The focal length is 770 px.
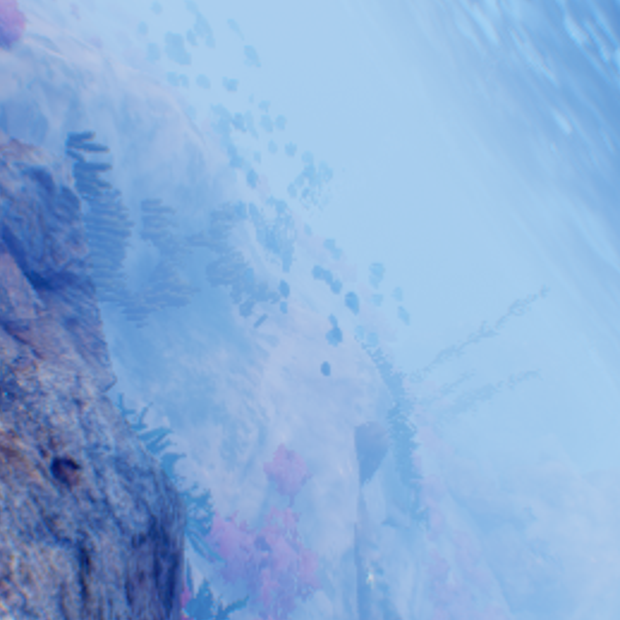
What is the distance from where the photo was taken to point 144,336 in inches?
671

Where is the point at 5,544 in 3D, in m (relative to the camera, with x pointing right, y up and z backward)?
(-1.33, -1.03, -3.24)

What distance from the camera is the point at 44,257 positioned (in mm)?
7263

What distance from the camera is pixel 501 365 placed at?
5567 cm

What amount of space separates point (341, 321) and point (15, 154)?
28.0 m

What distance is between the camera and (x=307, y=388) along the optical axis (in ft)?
70.9

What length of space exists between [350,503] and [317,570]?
2905mm

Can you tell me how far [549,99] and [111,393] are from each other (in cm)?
1921

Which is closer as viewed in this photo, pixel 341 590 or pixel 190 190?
pixel 341 590

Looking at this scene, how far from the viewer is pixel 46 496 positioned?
3.89 m

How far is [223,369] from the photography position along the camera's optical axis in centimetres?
1890

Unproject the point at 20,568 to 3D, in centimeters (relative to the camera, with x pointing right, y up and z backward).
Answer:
(-125, -112, -319)

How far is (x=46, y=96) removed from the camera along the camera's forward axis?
11527 mm

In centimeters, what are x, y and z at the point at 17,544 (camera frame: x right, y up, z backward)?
(-130, -105, -331)

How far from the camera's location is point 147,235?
17762mm

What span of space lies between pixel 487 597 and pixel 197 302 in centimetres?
1631

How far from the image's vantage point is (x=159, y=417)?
620 inches

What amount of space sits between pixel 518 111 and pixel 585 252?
874cm

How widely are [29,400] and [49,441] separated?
288mm
